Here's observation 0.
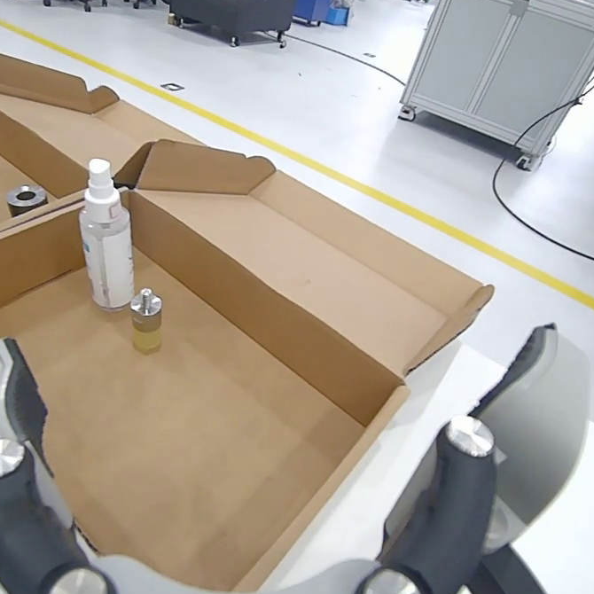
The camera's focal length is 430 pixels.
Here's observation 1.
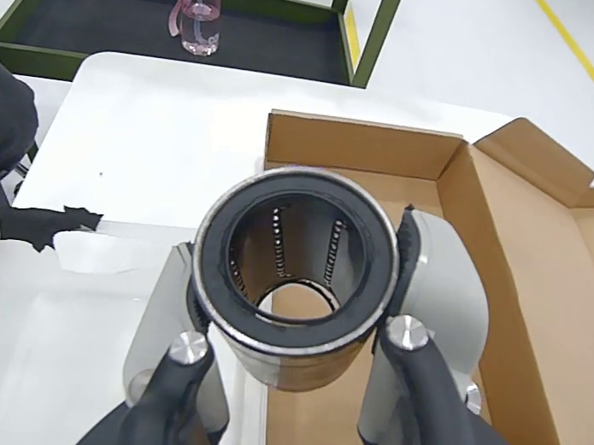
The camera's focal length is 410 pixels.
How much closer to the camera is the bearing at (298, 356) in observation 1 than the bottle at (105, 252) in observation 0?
26.1 cm
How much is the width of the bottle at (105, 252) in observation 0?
4.2 cm
